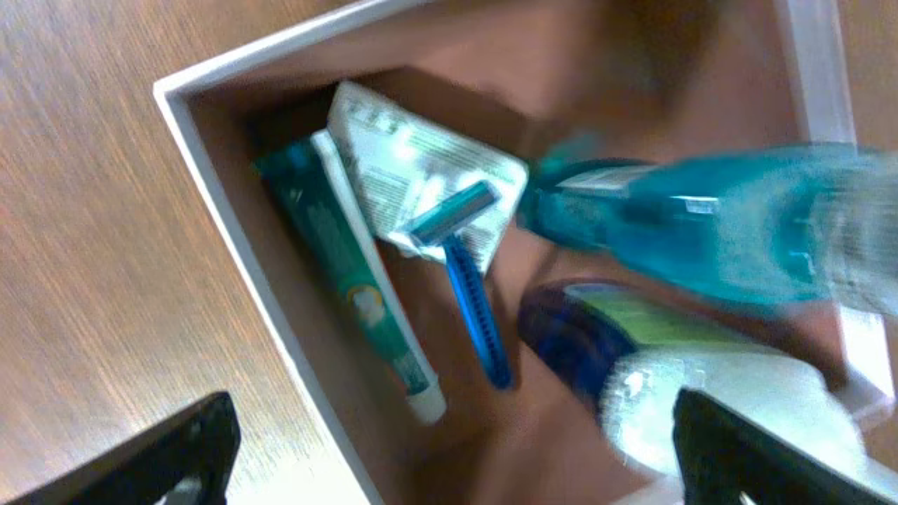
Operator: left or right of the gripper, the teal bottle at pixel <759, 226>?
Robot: I'd say right.
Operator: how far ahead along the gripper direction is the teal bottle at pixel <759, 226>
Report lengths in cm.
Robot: Looks like 1.9 cm.
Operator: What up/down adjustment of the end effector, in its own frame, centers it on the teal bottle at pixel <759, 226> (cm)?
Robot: Nudge it 3.6 cm up.
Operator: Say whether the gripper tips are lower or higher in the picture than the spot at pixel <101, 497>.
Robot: In the picture, the gripper tips appear higher than the spot at pixel <101, 497>.
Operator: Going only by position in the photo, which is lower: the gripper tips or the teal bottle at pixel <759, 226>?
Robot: The gripper tips are lower in the photo.
